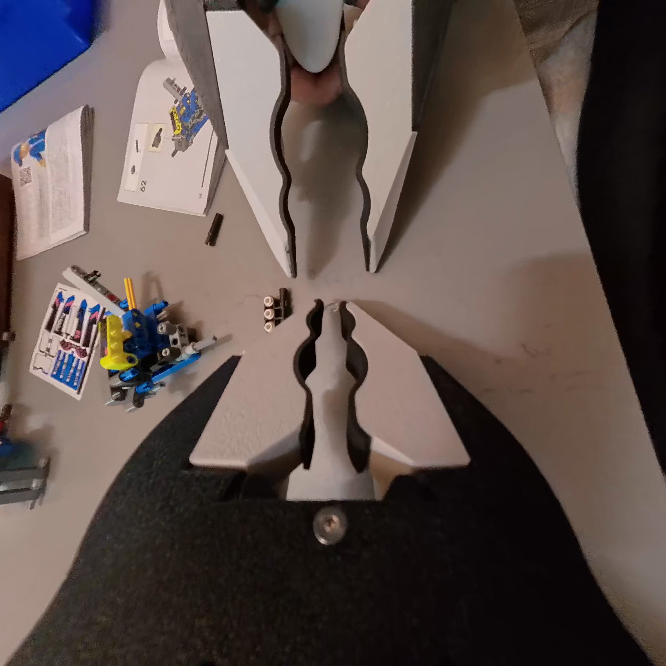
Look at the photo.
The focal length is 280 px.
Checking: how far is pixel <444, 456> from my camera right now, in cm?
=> 6.6 centimeters
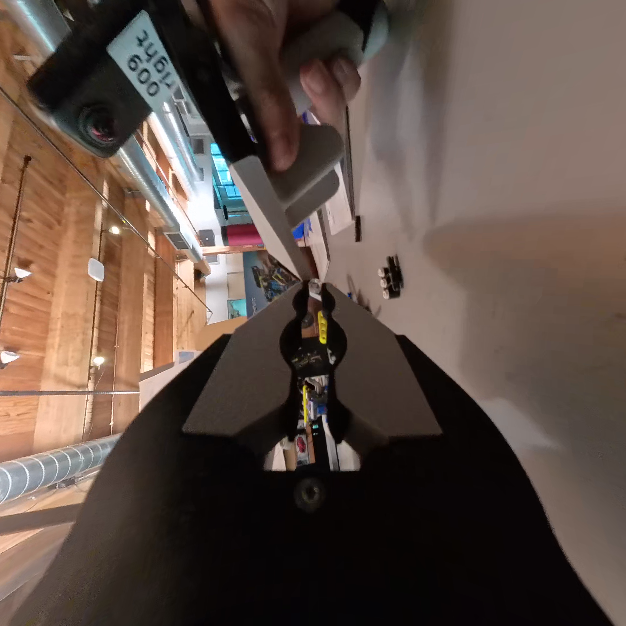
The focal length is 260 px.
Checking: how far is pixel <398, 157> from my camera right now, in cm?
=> 16.0 centimeters
